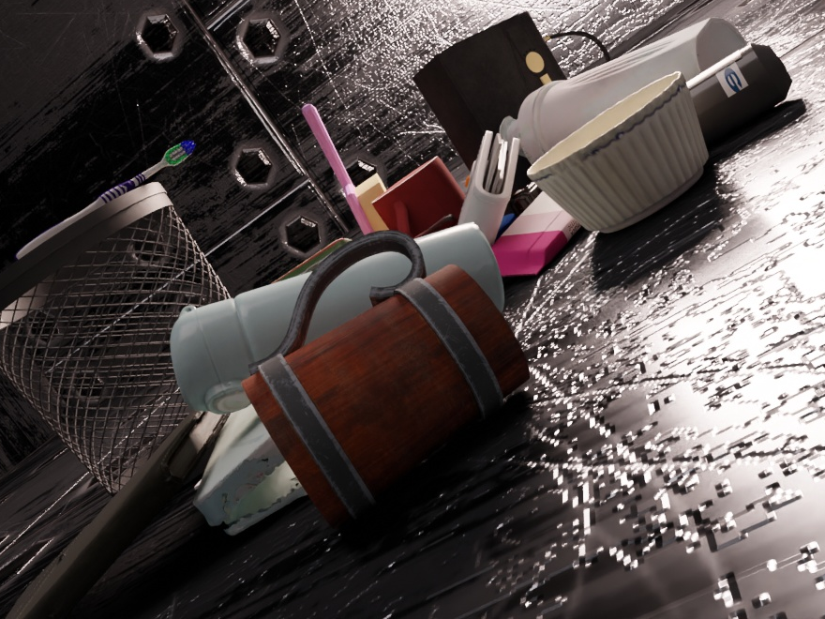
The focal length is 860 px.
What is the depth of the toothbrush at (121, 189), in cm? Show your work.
Edge pixels: (18, 259), (194, 141)
True size across the line of sight ≈ 18.6 cm
Size in the image = √((194 − 18)² + (259 − 141)²) = 212 px
Depth = focal length × true size ÷ size in the image = 860 × 18.6 ÷ 212 = 75.5 cm
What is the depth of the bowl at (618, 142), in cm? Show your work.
Edge pixels: (531, 179), (685, 80)
True size across the line of sight ≈ 12.1 cm
Size in the image = √((685 − 531)² + (179 − 80)²) = 183 px
Depth = focal length × true size ÷ size in the image = 860 × 12.1 ÷ 183 = 56.9 cm
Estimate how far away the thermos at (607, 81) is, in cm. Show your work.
Edge pixels: (507, 138), (729, 23)
True size across the line of sight ≈ 22.0 cm
Size in the image = √((729 − 507)² + (138 − 23)²) = 250 px
Depth = focal length × true size ÷ size in the image = 860 × 22.0 ÷ 250 = 75.7 cm
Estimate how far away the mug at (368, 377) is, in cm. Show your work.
Edge pixels: (274, 443), (478, 283)
True size across the line of sight ≈ 12.3 cm
Size in the image = √((478 − 274)² + (443 − 283)²) = 259 px
Depth = focal length × true size ÷ size in the image = 860 × 12.3 ÷ 259 = 40.8 cm
